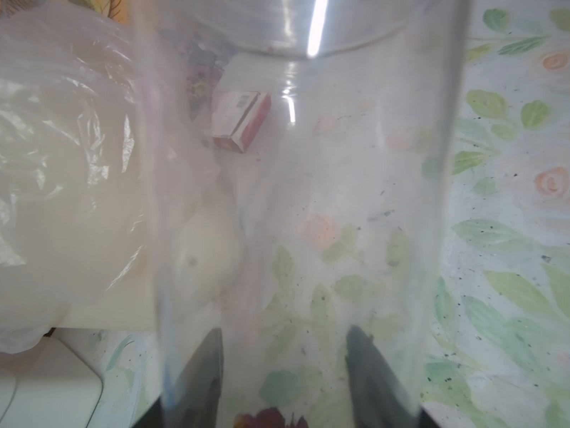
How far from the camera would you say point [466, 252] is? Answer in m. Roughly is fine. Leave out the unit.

0.23

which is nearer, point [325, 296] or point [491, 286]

point [491, 286]

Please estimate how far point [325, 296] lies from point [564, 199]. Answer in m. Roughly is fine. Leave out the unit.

0.24

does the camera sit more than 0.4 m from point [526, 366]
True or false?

false

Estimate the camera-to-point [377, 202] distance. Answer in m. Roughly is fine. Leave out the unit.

0.29

